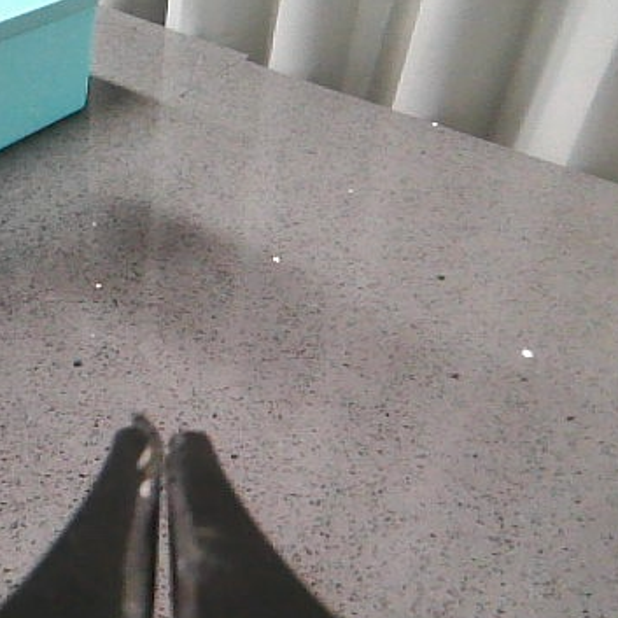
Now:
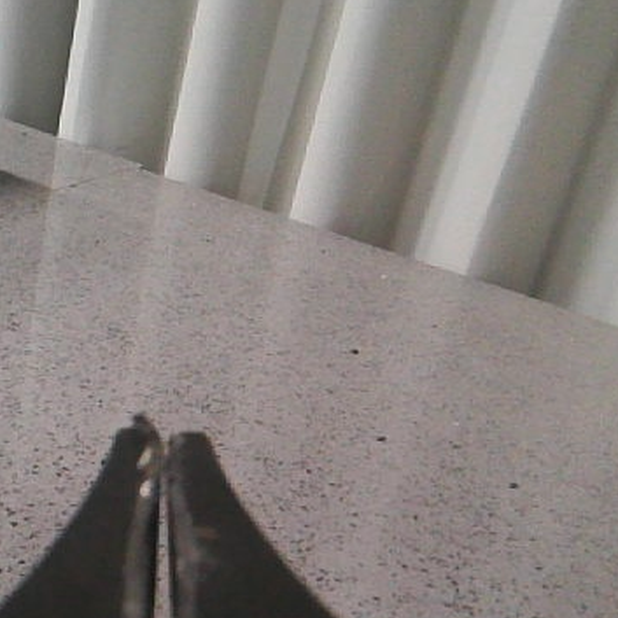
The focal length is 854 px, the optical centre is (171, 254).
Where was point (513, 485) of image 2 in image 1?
[570, 418]
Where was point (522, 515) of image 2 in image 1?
[573, 449]
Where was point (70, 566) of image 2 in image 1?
on the gripper
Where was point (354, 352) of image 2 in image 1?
[441, 278]
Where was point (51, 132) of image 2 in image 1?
[160, 22]
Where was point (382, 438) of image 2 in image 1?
[456, 375]
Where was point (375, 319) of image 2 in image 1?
[465, 235]
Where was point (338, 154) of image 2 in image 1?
[442, 46]
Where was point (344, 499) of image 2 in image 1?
[414, 441]
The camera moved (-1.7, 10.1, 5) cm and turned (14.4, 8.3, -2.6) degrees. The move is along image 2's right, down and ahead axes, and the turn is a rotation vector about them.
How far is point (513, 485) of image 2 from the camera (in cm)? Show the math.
In image 1: (570, 418)
Lens distortion: small
With the camera's turn undone = (570, 418) rotated by (-14.4, -8.3, 2.6) degrees = (441, 657)
Shift in y = 657 - 485 = 172 px
Pixels from centre = 657 - 254 = 403 px
Depth = (focal length · move down - pixels from centre · move ahead) / shift = (854 · 10.1 - 403 · 5) / 172 = (8625.4 - 2015) / 172 = 6610.4 / 172 = 38.4 cm
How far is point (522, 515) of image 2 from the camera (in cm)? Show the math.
In image 1: (573, 449)
Lens distortion: small
With the camera's turn undone = (573, 449) rotated by (-14.4, -8.3, 2.6) degrees = (446, 692)
Shift in y = 692 - 515 = 177 px
Pixels from centre = 692 - 254 = 438 px
Depth = (focal length · move down - pixels from centre · move ahead) / shift = (854 · 10.1 - 438 · 5) / 177 = (8625.4 - 2190) / 177 = 6435.4 / 177 = 36.4 cm
